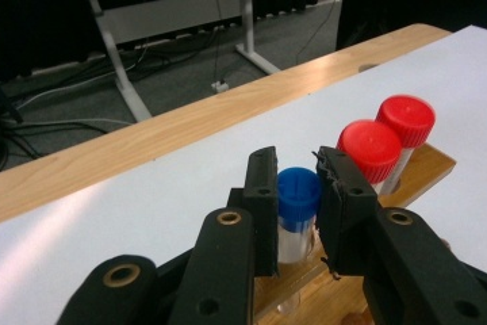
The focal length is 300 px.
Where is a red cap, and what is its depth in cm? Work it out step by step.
Location: (405, 111)
Edges: (388, 97), (427, 136)
Apparent size = √((427 - 388)² + (136 - 97)²) = 55 px
True size ≈ 2.1 cm
Distance = focal length × true size / apparent size = 300 × 2.1 / 55 = 11.5 cm
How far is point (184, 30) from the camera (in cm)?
198.9
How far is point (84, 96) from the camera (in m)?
1.528
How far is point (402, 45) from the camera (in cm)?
52.2
